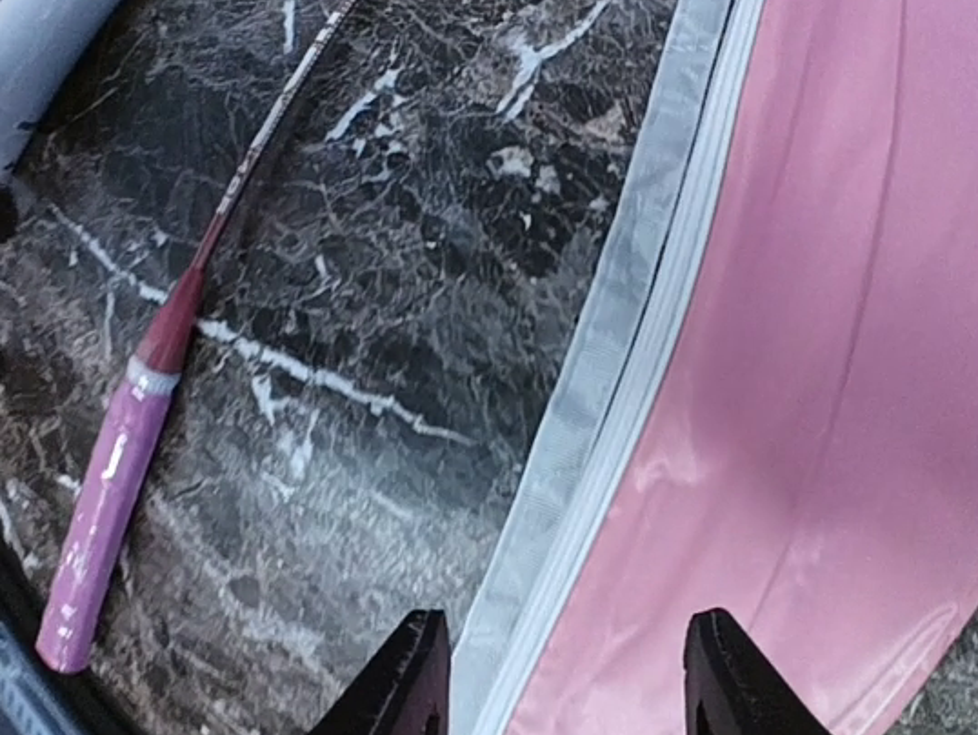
<question>Suppose the right side of the image were blacked out. Would the racket handle at (106, 513) be hidden?
A) no
B) yes</question>
<answer>A</answer>
<question>Would taping a card over the right half of the image leave the racket handle at (106, 513) mostly uncovered?
A) no
B) yes</question>
<answer>B</answer>
<question>Counting pixel columns from the left edge, does the cover at (909, 286) come before the middle column?
A) no
B) yes</question>
<answer>A</answer>
